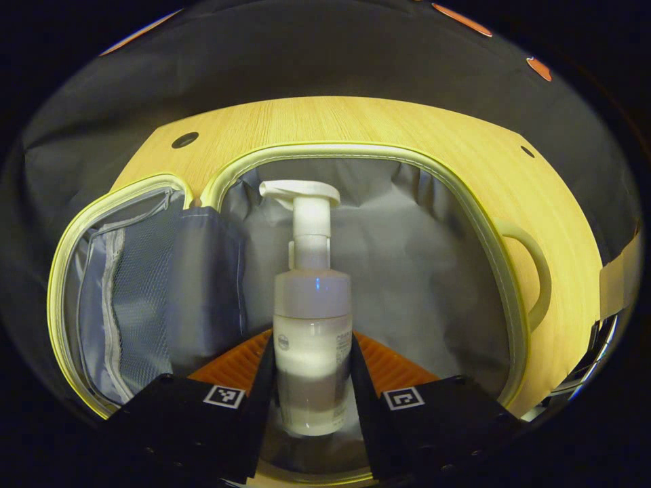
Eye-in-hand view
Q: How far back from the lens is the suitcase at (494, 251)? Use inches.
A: 5.2in
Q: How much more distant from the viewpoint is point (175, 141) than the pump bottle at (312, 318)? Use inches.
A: 8.7in
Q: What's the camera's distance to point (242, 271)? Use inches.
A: 6.9in
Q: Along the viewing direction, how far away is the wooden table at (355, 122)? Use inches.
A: 13.6in
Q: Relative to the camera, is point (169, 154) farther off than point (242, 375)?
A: Yes
